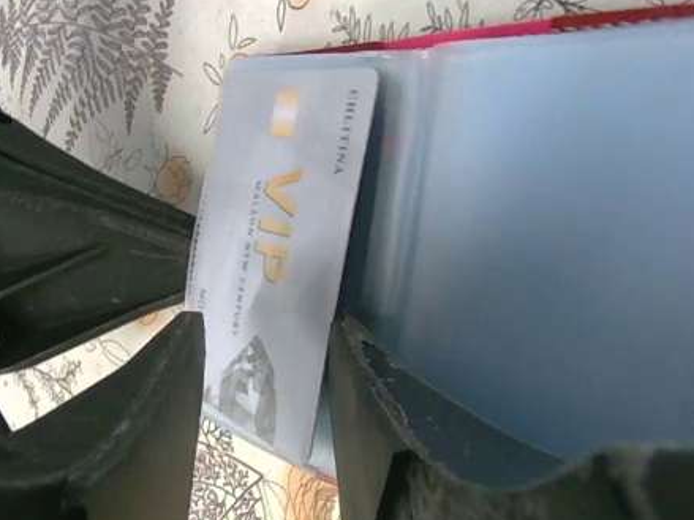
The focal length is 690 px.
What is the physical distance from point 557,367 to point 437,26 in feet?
0.271

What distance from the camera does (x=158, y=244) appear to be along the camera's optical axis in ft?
0.592

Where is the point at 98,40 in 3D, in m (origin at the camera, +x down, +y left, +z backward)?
(-0.084, 0.095, -0.250)

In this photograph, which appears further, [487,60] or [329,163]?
[329,163]

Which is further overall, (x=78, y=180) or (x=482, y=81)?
(x=78, y=180)

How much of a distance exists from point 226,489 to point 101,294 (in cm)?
7.0

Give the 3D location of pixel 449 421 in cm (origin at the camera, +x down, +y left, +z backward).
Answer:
(2.0, -1.3, -8.9)

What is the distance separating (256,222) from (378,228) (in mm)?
34

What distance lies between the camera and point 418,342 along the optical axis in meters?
0.136

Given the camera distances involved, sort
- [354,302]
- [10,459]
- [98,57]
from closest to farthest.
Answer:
[10,459], [354,302], [98,57]

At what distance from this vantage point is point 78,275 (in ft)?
0.608

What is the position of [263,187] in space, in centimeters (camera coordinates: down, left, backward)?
(-1.7, 2.0, -16.2)

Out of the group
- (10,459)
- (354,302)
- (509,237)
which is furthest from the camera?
(354,302)

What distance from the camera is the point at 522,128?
121mm

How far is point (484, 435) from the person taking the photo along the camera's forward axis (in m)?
0.085

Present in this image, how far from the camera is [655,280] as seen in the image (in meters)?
0.107

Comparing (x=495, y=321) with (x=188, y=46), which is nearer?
(x=495, y=321)

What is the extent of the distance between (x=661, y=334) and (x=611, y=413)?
1.5 centimetres

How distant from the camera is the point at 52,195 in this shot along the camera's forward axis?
171 millimetres

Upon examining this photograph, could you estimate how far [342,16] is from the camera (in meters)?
0.174

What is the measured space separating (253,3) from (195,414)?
124 mm

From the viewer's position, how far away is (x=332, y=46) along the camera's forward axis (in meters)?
0.177

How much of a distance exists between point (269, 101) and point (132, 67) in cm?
9.8
